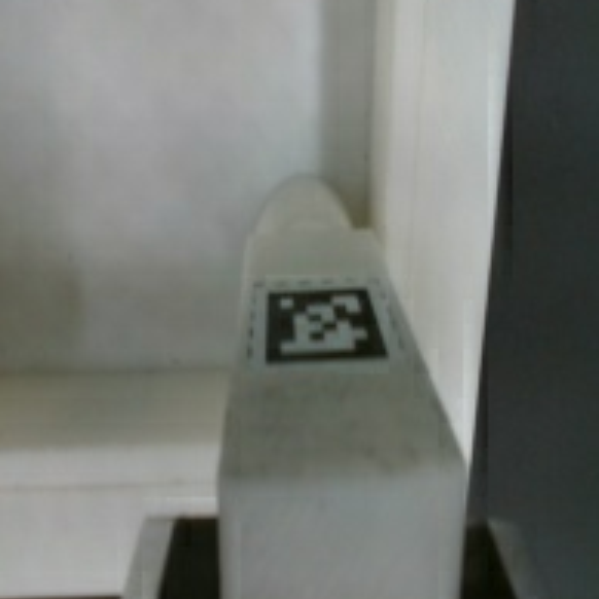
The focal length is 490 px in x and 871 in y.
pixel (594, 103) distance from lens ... 0.151 meters
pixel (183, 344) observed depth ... 0.159 meters
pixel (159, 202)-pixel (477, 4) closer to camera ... Pixel (477, 4)
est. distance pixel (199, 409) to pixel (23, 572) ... 0.057 meters
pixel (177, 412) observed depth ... 0.148 meters
